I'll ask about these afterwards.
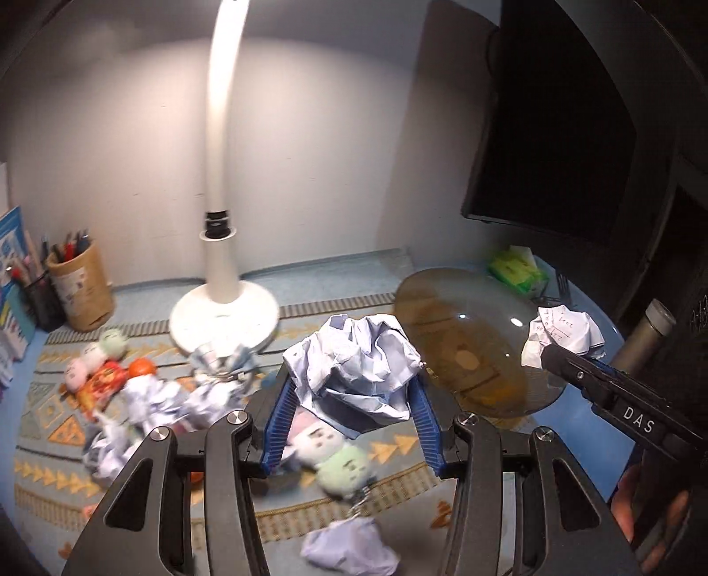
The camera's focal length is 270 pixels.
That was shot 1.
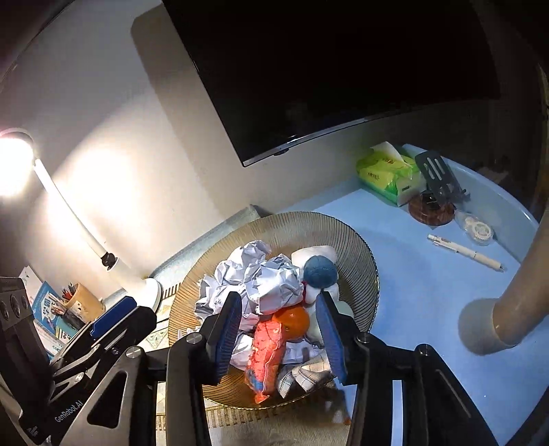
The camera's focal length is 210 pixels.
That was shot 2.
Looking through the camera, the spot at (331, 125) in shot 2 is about 287mm away.
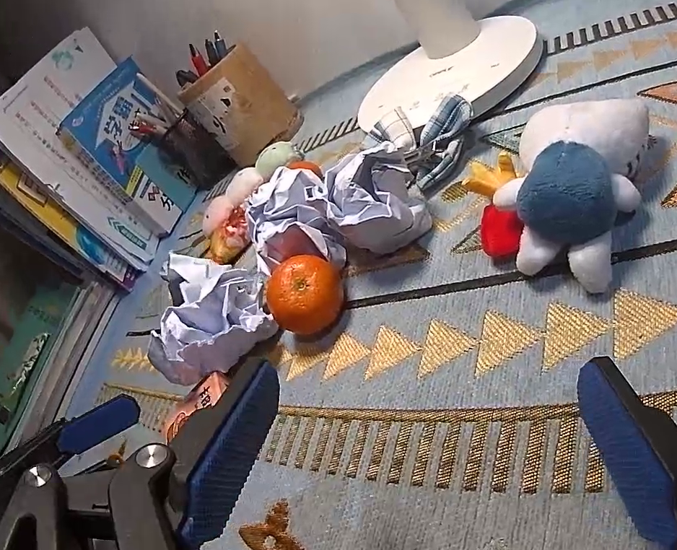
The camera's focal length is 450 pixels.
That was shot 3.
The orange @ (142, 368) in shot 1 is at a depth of 230mm.
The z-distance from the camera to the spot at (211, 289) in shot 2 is 245mm.
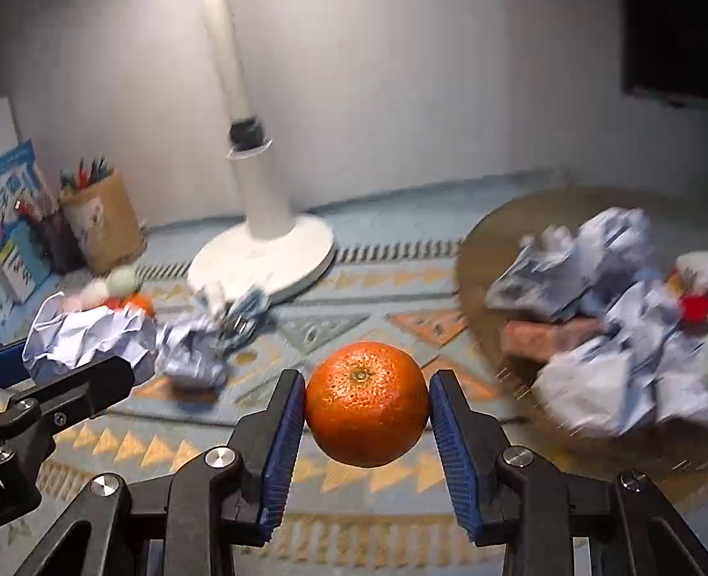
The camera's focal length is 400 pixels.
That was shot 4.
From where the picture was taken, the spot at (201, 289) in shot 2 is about 259mm away.
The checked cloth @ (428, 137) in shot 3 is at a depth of 251mm.
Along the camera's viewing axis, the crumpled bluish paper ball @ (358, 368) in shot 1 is 98mm out.
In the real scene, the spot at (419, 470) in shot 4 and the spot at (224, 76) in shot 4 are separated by 366mm, point to point.
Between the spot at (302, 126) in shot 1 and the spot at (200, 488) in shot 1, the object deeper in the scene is the spot at (302, 126) in shot 1.
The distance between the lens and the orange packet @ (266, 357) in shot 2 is 170mm.
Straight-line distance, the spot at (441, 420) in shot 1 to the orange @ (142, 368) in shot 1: 307mm.
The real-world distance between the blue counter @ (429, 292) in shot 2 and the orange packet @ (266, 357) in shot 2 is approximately 215mm.
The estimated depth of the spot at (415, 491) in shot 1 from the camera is 207mm.
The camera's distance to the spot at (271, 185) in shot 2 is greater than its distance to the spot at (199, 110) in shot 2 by 124mm.
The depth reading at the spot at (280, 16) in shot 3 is 421mm.
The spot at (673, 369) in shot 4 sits 182mm from the camera.
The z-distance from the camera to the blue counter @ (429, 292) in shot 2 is 215mm.
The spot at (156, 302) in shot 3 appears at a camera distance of 441mm.
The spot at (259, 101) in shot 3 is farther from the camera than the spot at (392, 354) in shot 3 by 249mm.
